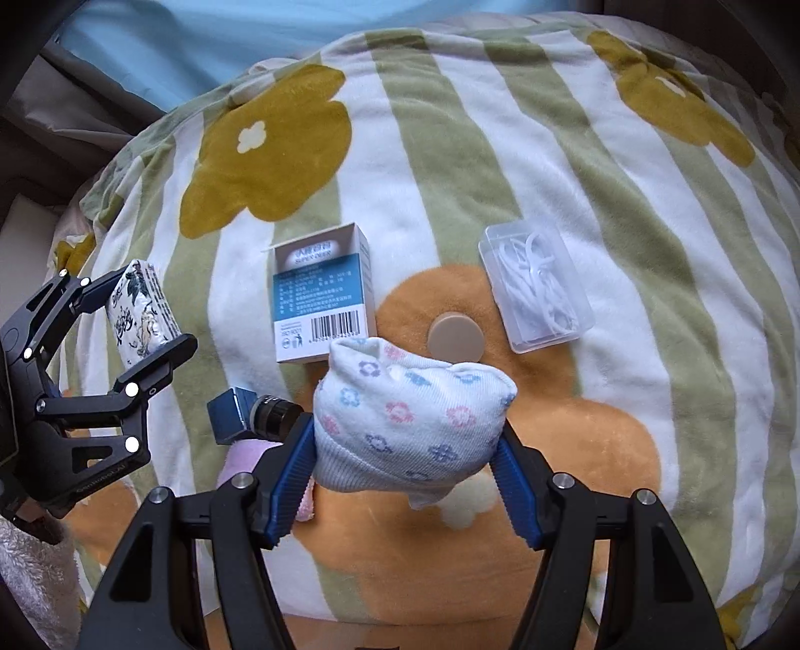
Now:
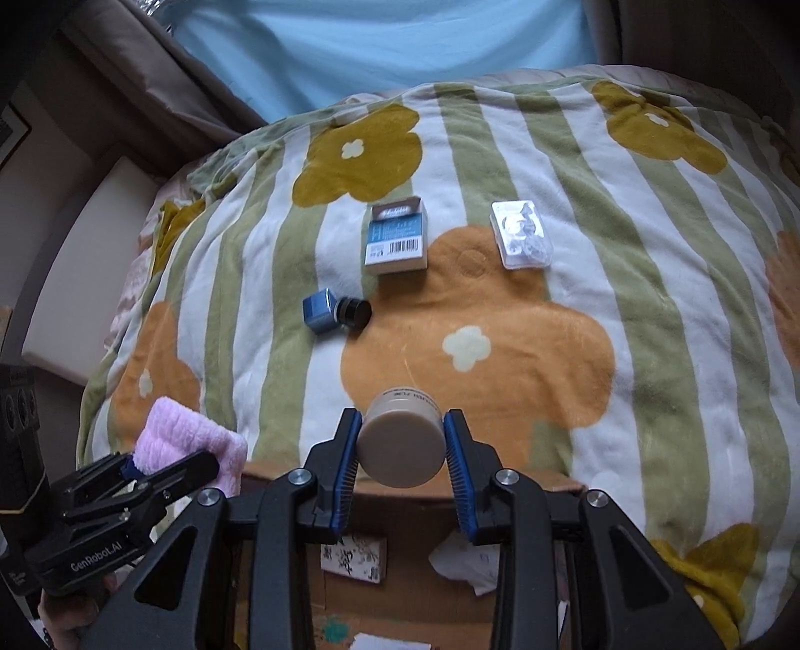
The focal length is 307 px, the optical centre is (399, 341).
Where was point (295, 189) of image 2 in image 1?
[183, 208]
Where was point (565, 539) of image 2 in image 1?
on the gripper
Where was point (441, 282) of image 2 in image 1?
hidden
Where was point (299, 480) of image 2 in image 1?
on the gripper
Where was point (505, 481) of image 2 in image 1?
on the gripper
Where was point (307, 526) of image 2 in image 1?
on the gripper
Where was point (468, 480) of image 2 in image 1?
on the gripper
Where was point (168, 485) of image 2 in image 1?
on the gripper
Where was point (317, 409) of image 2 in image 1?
hidden
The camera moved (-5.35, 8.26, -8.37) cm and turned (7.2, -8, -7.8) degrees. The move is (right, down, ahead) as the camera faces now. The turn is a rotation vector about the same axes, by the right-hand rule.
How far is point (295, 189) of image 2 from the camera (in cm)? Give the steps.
In image 1: (183, 208)
Lens distortion: too large to triangulate
Depth ~ 48.2 cm
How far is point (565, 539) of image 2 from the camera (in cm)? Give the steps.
In image 1: it moves with the camera, so can't triangulate
Depth ~ 6.2 cm
